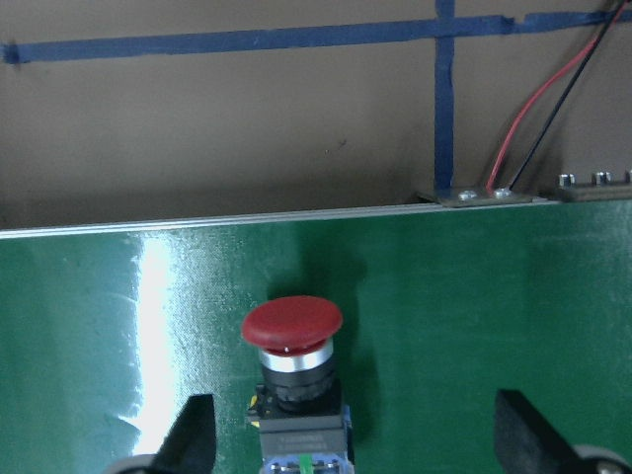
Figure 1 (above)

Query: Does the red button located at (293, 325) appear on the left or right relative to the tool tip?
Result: Left.
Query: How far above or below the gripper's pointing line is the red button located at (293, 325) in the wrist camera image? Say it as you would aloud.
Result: Up two centimetres.
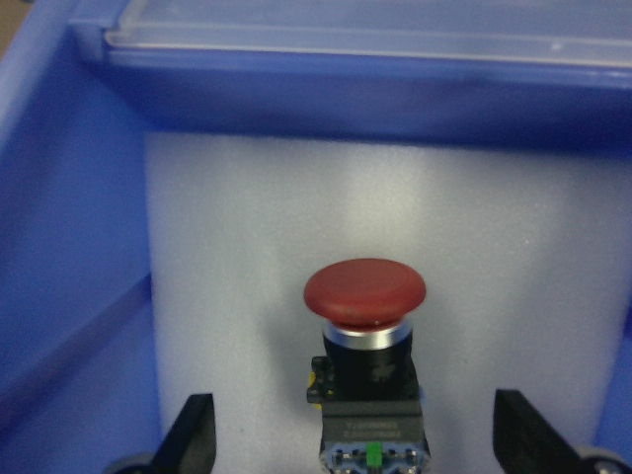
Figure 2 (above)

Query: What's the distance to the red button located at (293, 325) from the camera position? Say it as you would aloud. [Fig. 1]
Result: Seventeen centimetres.
